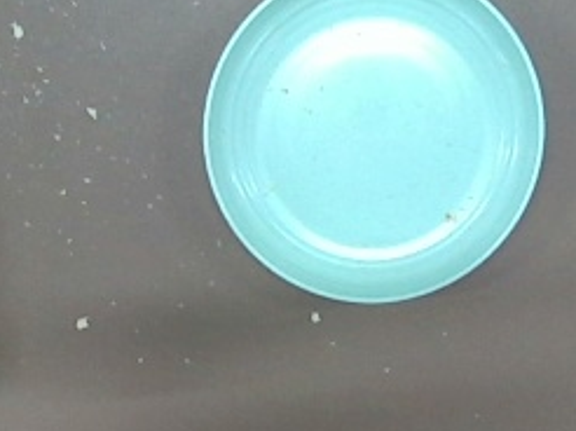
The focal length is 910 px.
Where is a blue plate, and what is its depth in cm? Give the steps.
Location: (371, 125)
Edge pixels: (204, 131), (542, 131)
Apparent size = 542 - 204 = 338 px
Physical size: about 19.8 cm
Distance from the camera = focal length * physical size / apparent size = 910 * 19.8 / 338 = 53.3 cm
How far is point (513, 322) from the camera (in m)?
0.576
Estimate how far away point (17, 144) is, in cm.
56.3
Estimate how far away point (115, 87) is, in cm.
55.2
